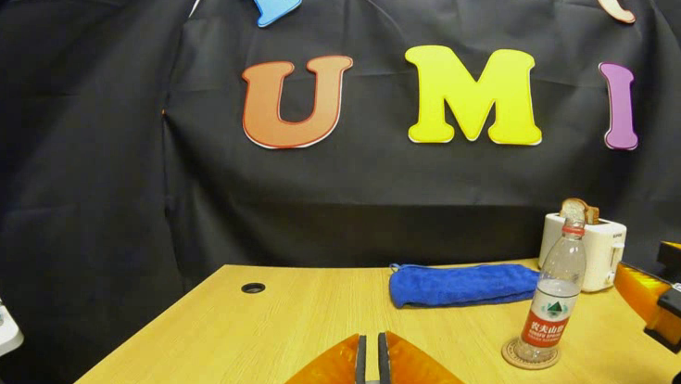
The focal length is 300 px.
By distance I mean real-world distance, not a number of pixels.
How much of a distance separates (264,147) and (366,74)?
0.333 m

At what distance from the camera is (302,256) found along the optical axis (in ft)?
2.396

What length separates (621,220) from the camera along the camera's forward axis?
54.5 cm

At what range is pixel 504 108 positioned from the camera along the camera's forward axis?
2.043ft

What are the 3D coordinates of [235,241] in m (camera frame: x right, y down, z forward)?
(-0.288, 0.147, 0.762)

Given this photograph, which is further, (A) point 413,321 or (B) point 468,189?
(B) point 468,189

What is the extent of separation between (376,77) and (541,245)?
62.9 centimetres

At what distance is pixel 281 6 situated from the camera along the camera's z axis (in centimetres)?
77.5

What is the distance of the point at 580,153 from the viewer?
57.1 centimetres

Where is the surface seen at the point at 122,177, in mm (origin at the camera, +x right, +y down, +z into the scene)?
(-570, -57, 619)

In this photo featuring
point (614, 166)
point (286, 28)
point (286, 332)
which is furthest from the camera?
point (286, 28)

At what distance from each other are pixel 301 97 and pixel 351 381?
2.458ft

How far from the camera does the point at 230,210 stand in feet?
2.458

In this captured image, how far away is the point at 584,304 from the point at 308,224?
2.118 feet

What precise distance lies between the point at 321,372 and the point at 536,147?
735 mm

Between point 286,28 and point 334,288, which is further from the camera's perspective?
point 286,28

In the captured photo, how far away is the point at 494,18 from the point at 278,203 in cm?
84.4

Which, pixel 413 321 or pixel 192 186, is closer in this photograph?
pixel 413 321

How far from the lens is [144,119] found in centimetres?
67.3

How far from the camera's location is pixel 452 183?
0.651 meters

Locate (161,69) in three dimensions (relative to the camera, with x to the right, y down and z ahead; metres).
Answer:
(-0.551, -0.431, 0.708)

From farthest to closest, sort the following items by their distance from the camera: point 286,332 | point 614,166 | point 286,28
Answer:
1. point 286,28
2. point 614,166
3. point 286,332

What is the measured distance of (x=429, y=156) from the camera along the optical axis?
66.5 cm
